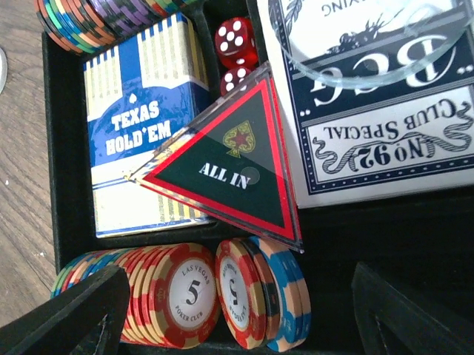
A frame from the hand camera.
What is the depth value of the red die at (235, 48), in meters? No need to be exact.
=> It's about 0.12 m away.
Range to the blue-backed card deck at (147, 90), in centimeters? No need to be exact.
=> I'd estimate 13 cm.
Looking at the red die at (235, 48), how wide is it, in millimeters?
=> It measures about 16 mm.
